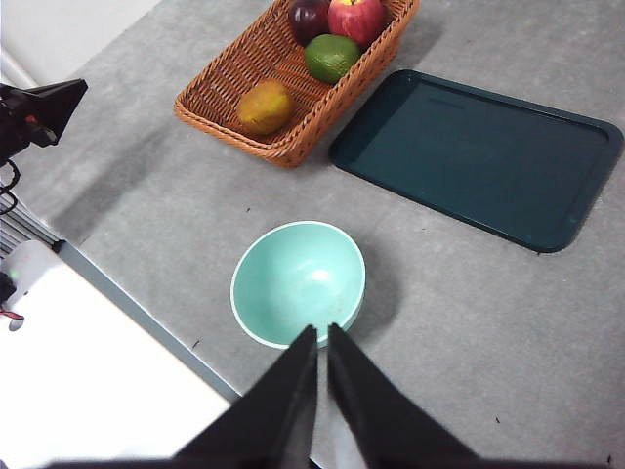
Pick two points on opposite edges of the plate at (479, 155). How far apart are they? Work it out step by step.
Physical size ≈ 27.0 cm
Edge pixels: (365, 102), (596, 197)
Size in the image = √((596 - 365)² + (197 - 102)²) = 250 px
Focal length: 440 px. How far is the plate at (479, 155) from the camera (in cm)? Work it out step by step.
Distance = focal length × physical size / size in the image = 440 × 27.0 / 250 = 47.5 cm
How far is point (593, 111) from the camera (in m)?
0.459
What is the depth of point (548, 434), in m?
0.322
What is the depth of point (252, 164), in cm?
53.6
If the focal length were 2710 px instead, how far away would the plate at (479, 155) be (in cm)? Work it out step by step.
Distance = focal length × physical size / size in the image = 2710 × 27.0 / 250 = 292.7 cm
